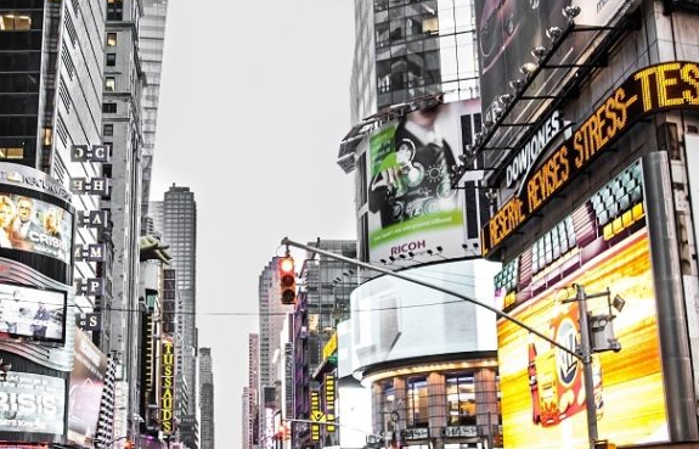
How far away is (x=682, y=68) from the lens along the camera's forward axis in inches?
1172

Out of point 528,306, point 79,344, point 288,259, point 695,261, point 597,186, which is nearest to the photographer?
point 288,259

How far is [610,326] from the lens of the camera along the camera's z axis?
849 inches

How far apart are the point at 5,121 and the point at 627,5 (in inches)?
2356

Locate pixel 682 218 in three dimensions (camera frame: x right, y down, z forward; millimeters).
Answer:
(10470, -143, 29179)

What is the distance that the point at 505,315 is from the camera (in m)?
18.2

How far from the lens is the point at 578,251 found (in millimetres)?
35059

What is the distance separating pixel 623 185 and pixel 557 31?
7.68m

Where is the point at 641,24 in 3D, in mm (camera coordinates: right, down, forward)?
(9925, -6809, 31846)

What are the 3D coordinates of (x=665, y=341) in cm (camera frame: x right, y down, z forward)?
(964, 363, 2802)

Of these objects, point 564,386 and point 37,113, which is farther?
point 37,113

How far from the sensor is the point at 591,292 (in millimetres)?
33222

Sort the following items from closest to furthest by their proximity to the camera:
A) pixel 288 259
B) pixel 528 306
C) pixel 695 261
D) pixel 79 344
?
pixel 288 259, pixel 695 261, pixel 528 306, pixel 79 344

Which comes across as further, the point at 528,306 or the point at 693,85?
the point at 528,306

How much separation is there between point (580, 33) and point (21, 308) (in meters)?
44.2

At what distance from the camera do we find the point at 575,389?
3528 centimetres

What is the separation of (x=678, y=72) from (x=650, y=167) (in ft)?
10.3

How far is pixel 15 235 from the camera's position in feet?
209

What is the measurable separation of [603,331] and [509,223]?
20.4 meters

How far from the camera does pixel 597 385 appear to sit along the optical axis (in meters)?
32.8

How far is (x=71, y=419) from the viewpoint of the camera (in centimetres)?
7451

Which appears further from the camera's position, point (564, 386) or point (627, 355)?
point (564, 386)

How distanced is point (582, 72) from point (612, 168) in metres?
4.34
